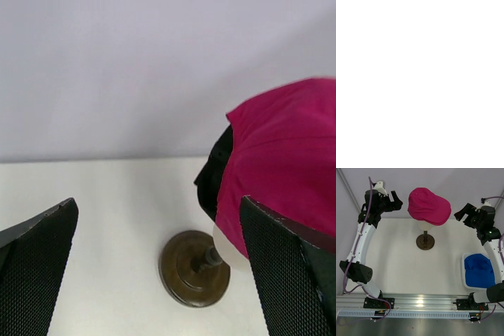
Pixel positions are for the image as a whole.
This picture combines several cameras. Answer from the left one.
Input: Determine how far the end effector tips are from the pink hat at (312,154). Report lengths in metres.
Output: The Euclidean distance from the gripper fingertips to the pink hat at (312,154) is 0.125 meters.
Input: L/R offset to the brown disc at (194,268) from the tips (metres)?
Output: The sideways correction needed to align the end effector with the brown disc at (194,268) is 0.081 meters to the right.
Input: Forward distance along the gripper's axis, fingertips to the brown disc at (194,268) (metres)?
Output: Ignoring sideways offset, the brown disc at (194,268) is ahead of the fingertips along the gripper's axis by 0.109 meters.
